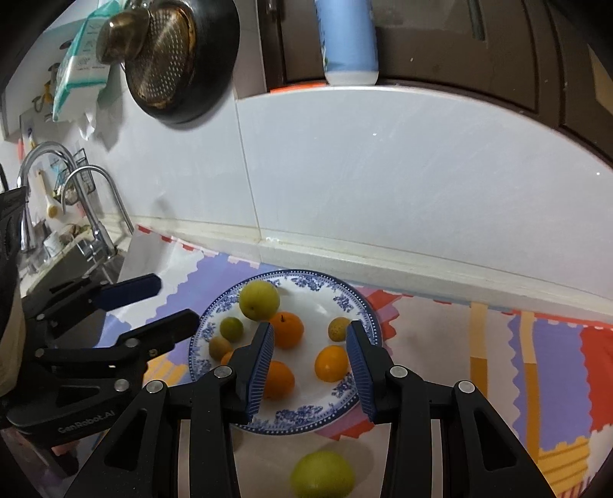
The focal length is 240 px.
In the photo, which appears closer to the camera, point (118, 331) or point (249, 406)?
point (249, 406)

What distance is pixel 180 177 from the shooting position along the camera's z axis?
337 millimetres

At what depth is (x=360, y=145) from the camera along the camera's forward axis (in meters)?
0.215

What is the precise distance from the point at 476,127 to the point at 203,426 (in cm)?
27.4

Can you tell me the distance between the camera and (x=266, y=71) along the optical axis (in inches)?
9.57

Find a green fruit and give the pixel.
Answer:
(322,475)

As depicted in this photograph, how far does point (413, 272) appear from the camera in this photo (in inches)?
10.63

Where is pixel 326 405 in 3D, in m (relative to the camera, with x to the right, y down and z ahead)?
(0.015, 0.130, 0.188)

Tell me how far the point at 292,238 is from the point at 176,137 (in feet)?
0.807

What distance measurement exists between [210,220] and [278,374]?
0.946 feet

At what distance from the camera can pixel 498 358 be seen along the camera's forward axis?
19.8 centimetres

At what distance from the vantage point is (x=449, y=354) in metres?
0.219

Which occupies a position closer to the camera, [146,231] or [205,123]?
[205,123]

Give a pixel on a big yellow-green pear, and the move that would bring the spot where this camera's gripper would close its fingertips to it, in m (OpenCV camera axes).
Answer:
(259,300), offset (-0.058, 0.005, 0.132)

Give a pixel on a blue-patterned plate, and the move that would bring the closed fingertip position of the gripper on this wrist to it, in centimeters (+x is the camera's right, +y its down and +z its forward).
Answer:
(345, 303), offset (4.2, 1.2, 15.5)

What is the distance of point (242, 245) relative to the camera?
14.09 inches

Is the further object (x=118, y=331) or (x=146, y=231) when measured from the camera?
(x=146, y=231)

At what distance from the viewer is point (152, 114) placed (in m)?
0.238

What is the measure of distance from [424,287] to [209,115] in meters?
0.357

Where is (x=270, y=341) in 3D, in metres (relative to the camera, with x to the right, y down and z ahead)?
(-0.019, 0.038, 0.110)
